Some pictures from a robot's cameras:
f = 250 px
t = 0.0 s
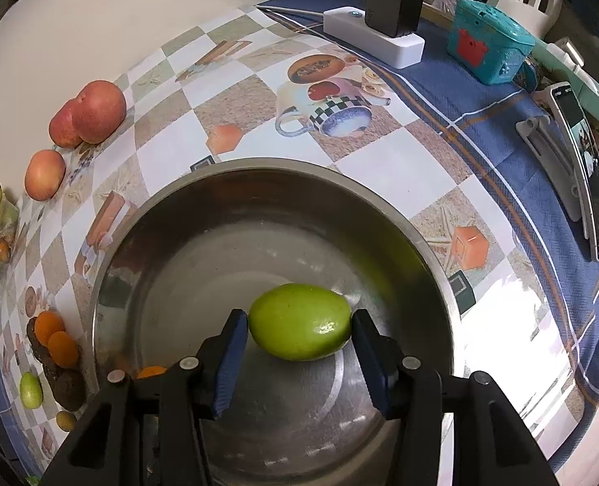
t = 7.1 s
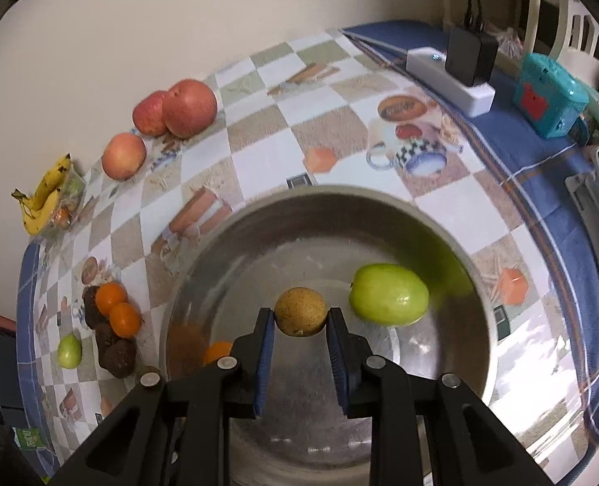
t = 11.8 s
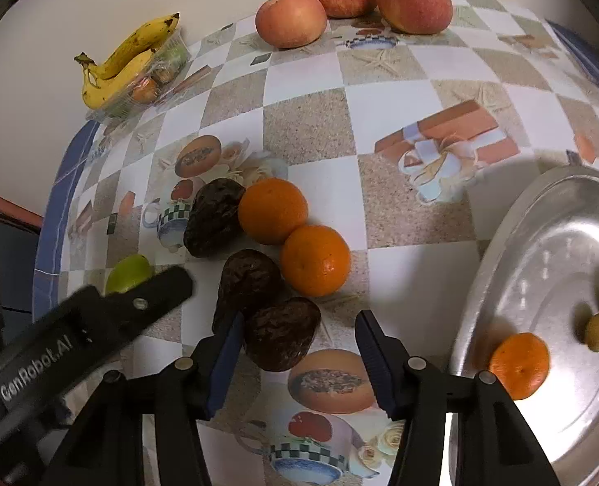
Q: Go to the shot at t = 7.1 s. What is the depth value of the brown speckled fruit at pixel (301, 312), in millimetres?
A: I'd estimate 112mm.
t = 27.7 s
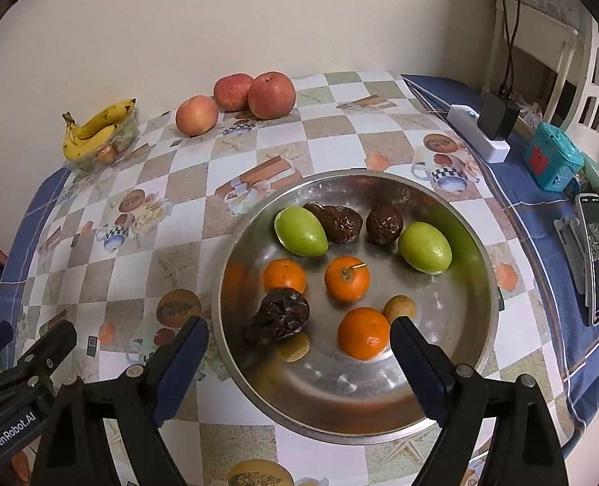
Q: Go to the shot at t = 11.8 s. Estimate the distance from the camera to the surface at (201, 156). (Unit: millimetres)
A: I'd say 195mm.
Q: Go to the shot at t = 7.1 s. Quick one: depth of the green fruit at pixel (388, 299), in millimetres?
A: Estimated at 135mm.
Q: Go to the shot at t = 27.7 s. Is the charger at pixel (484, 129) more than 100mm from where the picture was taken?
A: Yep
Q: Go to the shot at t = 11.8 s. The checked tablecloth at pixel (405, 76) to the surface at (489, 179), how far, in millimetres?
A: Around 99mm, point to point.
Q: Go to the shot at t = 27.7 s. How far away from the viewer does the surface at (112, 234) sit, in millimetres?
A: Somewhere near 283mm.
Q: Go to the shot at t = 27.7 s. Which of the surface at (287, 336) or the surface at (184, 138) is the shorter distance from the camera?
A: The surface at (287, 336) is closest.
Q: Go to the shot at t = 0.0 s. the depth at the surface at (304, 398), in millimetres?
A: The surface at (304, 398) sits about 128mm away.
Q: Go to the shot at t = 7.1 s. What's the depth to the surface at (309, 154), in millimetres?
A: It's 221mm away.
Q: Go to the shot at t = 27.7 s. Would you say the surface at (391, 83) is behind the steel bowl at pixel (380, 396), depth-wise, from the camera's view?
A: Yep
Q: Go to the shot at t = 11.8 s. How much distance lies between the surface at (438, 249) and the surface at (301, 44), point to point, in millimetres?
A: Roughly 226mm.
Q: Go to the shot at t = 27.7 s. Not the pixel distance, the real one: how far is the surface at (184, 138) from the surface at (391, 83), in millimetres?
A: ~391mm
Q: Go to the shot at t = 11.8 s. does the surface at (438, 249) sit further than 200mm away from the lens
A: Nope
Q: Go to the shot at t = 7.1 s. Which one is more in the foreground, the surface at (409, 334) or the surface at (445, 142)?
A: That would be the surface at (409, 334).
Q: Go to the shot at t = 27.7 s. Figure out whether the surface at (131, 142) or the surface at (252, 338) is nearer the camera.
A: The surface at (252, 338) is in front.
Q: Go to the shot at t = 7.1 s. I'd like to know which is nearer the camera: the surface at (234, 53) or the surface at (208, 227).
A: The surface at (208, 227) is in front.
